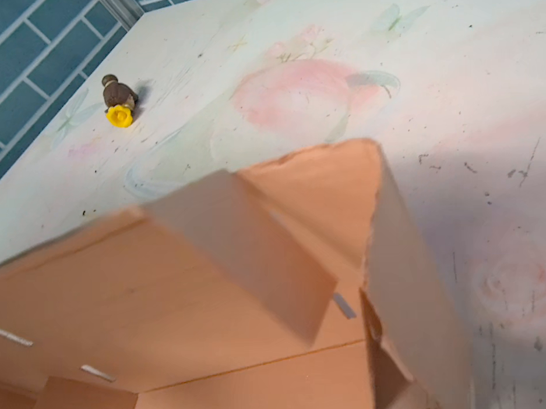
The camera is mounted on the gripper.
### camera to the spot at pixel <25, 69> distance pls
707 mm.

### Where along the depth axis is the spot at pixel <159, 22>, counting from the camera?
672 mm.

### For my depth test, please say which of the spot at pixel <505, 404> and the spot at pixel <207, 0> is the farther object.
The spot at pixel <207, 0>.

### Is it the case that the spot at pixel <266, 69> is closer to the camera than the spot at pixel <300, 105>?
No.

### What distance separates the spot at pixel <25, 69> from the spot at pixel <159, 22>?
204 mm.

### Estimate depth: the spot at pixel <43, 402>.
214 mm.

